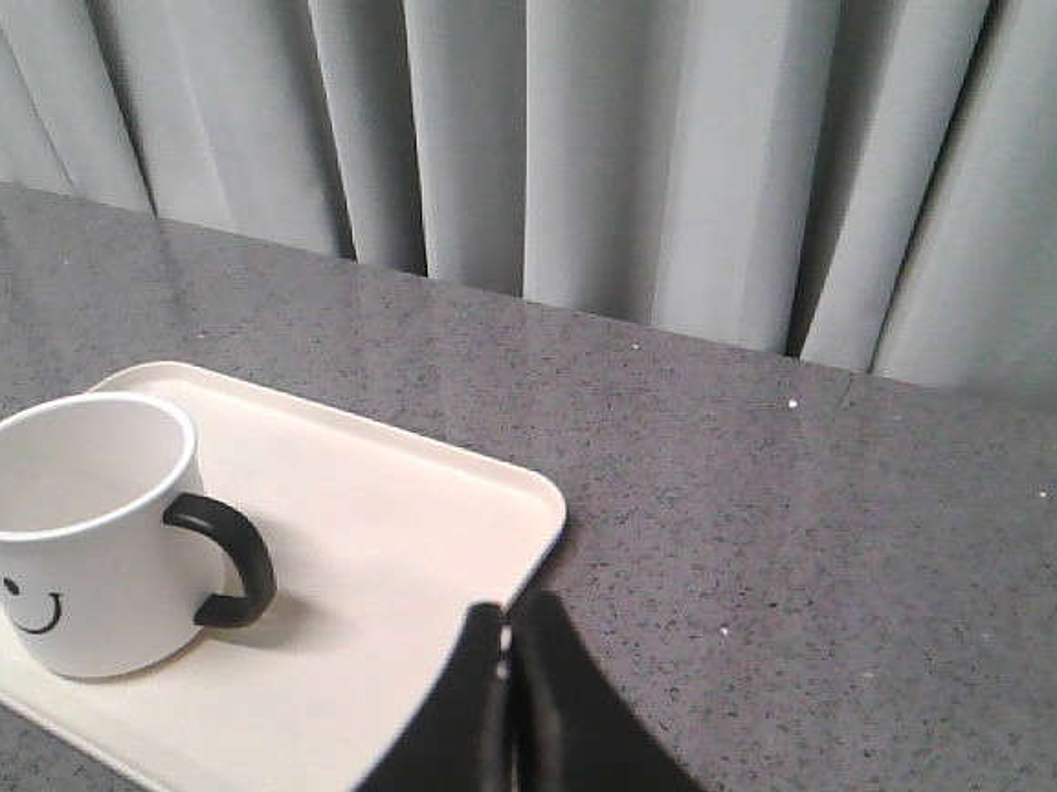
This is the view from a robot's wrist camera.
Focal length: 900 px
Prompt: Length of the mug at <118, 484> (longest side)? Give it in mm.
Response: 120 millimeters.

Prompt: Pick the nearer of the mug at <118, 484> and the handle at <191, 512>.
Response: The handle.

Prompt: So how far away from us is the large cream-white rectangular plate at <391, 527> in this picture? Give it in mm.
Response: 452 millimeters.

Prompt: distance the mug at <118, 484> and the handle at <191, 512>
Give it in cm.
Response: 8.8 centimeters.

